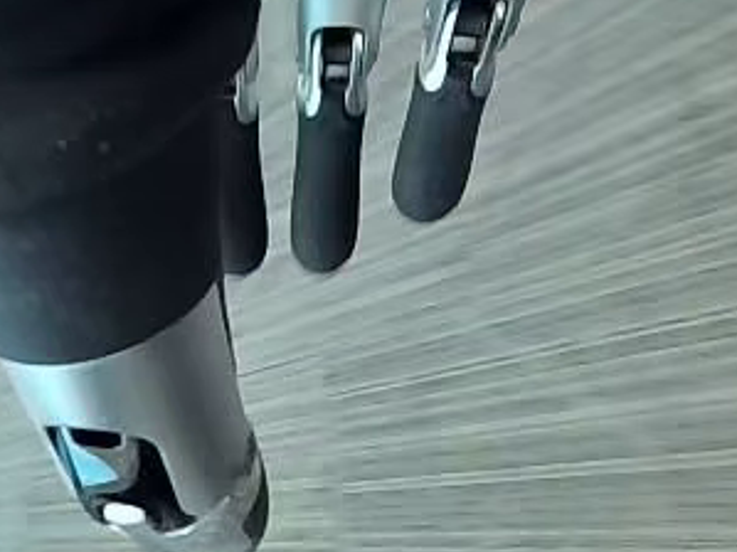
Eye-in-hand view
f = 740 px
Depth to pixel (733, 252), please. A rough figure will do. 64 cm
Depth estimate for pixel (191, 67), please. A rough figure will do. 6 cm
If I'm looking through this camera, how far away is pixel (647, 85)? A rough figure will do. 70 cm
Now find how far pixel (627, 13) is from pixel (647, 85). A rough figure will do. 7 cm
